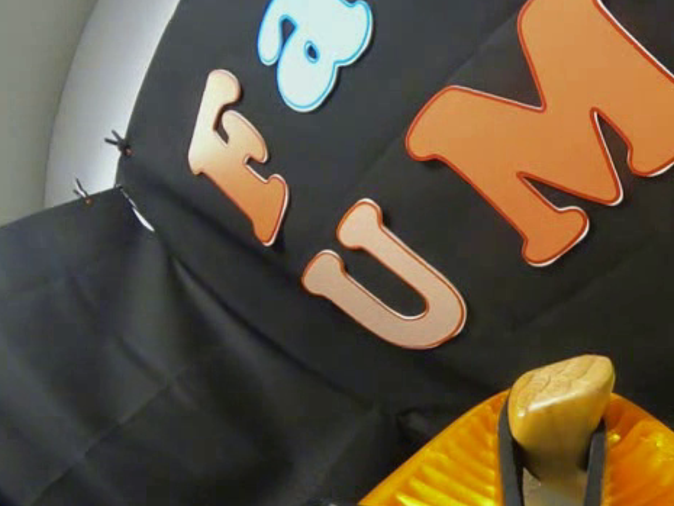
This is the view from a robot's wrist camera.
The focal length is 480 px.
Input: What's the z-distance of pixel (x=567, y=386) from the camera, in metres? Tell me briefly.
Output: Measured from the camera, pixel (x=567, y=386) is 0.105 m away.
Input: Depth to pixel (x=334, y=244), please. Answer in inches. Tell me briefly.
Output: The z-distance from the camera to pixel (x=334, y=244) is 33.3 in.
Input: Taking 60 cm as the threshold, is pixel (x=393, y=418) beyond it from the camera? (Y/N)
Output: Y
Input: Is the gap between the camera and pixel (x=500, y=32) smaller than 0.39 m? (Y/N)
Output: N
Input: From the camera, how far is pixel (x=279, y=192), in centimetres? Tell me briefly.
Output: The distance between the lens and pixel (x=279, y=192) is 86.9 cm.
